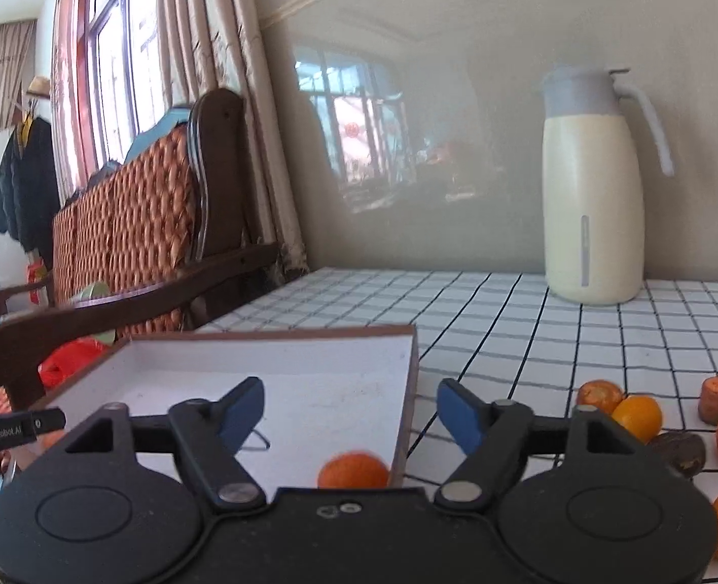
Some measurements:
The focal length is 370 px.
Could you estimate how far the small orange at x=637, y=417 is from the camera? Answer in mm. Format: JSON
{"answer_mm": 171}
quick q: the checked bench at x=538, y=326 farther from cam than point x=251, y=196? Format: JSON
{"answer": false}
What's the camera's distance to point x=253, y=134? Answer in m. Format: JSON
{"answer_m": 0.693}
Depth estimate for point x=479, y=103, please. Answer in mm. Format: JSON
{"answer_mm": 498}
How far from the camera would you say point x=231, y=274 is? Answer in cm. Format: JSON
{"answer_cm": 63.3}
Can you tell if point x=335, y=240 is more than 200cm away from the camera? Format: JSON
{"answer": false}
